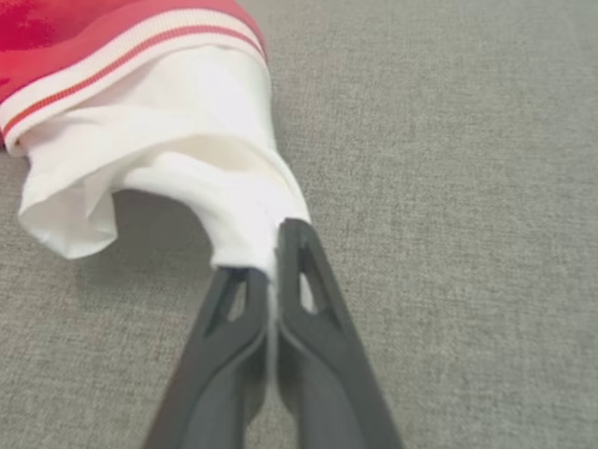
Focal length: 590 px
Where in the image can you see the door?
I don't see the door anywhere in the frame.
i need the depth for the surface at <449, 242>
~6.7 inches.
